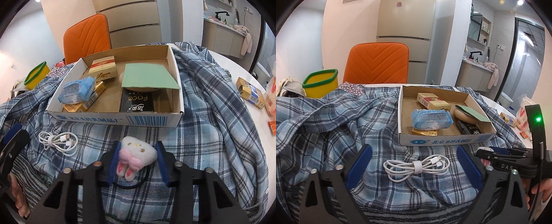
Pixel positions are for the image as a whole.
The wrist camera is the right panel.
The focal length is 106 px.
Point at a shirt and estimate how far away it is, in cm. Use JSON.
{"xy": [336, 120], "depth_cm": 17.5}
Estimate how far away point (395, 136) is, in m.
0.210
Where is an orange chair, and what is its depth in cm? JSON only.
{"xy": [378, 63], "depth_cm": 44.4}
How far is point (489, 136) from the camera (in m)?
0.212
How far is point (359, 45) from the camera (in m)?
0.414
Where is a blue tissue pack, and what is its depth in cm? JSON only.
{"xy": [431, 119], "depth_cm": 20.5}
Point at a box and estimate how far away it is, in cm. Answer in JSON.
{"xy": [445, 141], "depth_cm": 19.7}
